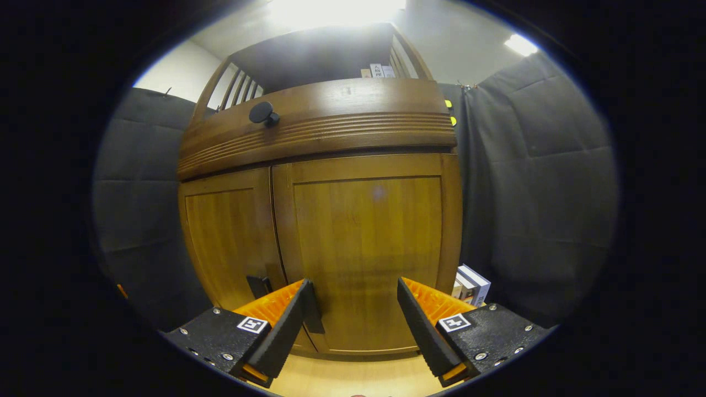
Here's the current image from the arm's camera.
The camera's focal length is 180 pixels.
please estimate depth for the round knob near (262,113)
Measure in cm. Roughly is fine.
Approx. 20 cm.
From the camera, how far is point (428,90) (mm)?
Approx. 215 mm.
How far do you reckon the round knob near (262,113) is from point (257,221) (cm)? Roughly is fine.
Approx. 19 cm.
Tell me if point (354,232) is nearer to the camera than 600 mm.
Yep.
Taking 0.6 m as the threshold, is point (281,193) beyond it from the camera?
Nope.
